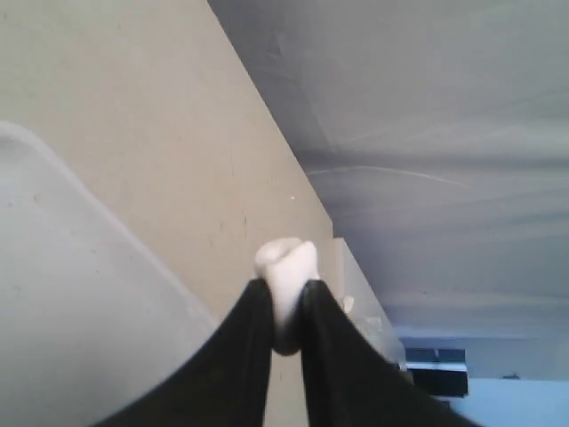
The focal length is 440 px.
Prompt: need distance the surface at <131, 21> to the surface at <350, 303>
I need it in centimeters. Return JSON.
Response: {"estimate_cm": 68.8}

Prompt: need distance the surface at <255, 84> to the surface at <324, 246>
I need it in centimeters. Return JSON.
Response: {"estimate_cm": 31.3}

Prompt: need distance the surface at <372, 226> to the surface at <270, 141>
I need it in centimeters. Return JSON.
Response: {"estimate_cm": 59.0}

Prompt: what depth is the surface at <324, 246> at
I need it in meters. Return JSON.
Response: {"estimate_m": 0.799}

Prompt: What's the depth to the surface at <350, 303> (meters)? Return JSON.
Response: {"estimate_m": 0.855}

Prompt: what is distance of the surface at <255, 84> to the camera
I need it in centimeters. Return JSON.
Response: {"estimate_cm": 70.6}

